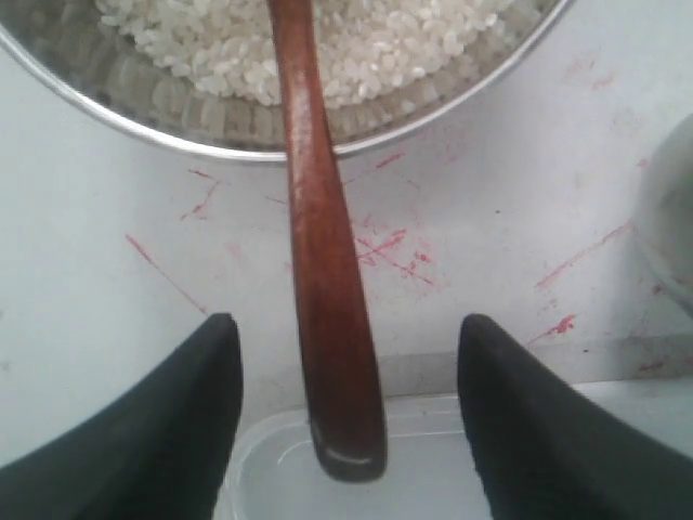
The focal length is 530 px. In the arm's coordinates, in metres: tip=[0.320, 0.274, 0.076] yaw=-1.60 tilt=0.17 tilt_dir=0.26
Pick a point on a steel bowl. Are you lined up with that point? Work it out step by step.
Steel bowl: pixel (92, 65)
Where the gripper would land: (342, 378)
Gap right in the picture: about -0.055 m
Gap up in the picture: about 0.066 m
Picture right, in the arm's axes = (cos(yaw), sin(yaw)) = (cos(-1.60), sin(-1.60)) = (-0.029, -1.000)
Picture up, in the arm's axes = (-sin(yaw), cos(yaw)) = (1.000, -0.029)
Move = gap right * picture right + gap up * picture up = -0.055 * (-0.029, -1.000) + 0.066 * (1.000, -0.029) = (0.068, 0.053) m
Goal = tip + move = (0.320, 0.274) + (0.068, 0.053) = (0.388, 0.327) m
Length of the move = sqrt(0.068^2 + 0.053^2) = 0.086 m
Lined up (within 0.02 m)? 0.086 >= 0.02, so no
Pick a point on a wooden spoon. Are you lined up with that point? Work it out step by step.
Wooden spoon: pixel (340, 365)
Where the gripper would land: (342, 378)
Gap right in the picture: about 0.000 m
Gap up in the picture: about 0.011 m
Picture right, in the arm's axes = (cos(yaw), sin(yaw)) = (cos(-1.60), sin(-1.60)) = (-0.029, -1.000)
Picture up, in the arm's axes = (-sin(yaw), cos(yaw)) = (1.000, -0.029)
Move = gap right * picture right + gap up * picture up = 0.000 * (-0.029, -1.000) + 0.011 * (1.000, -0.029) = (0.011, 0.000) m
Goal = tip + move = (0.320, 0.274) + (0.011, 0.000) = (0.331, 0.274) m
Length of the move = sqrt(0.011^2 + 0.000^2) = 0.011 m
Lined up (within 0.02 m)? 0.011 < 0.02, so yes
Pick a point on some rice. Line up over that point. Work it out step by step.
Rice: pixel (234, 67)
Where the gripper would land: (342, 378)
Gap right in the picture: about -0.028 m
Gap up in the picture: about 0.068 m
Picture right, in the arm's axes = (cos(yaw), sin(yaw)) = (cos(-1.60), sin(-1.60)) = (-0.029, -1.000)
Picture up, in the arm's axes = (-sin(yaw), cos(yaw)) = (1.000, -0.029)
Move = gap right * picture right + gap up * picture up = -0.028 * (-0.029, -1.000) + 0.068 * (1.000, -0.029) = (0.069, 0.026) m
Goal = tip + move = (0.320, 0.274) + (0.069, 0.026) = (0.389, 0.300) m
Length of the move = sqrt(0.069^2 + 0.026^2) = 0.074 m
Lined up before the move (within 0.02 m)? 0.074 >= 0.02, so no
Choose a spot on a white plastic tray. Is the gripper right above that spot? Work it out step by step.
White plastic tray: pixel (275, 481)
Where the gripper would land: (342, 378)
Gap right in the picture: about -0.026 m
Gap up in the picture: about -0.075 m
Picture right, in the arm's axes = (cos(yaw), sin(yaw)) = (cos(-1.60), sin(-1.60)) = (-0.029, -1.000)
Picture up, in the arm's axes = (-sin(yaw), cos(yaw)) = (1.000, -0.029)
Move = gap right * picture right + gap up * picture up = -0.026 * (-0.029, -1.000) + (-0.075) * (1.000, -0.029) = (-0.074, 0.028) m
Goal = tip + move = (0.320, 0.274) + (-0.074, 0.028) = (0.246, 0.302) m
Length of the move = sqrt((-0.074)^2 + 0.028^2) = 0.079 m
Lined up (within 0.02 m)? 0.079 >= 0.02, so no
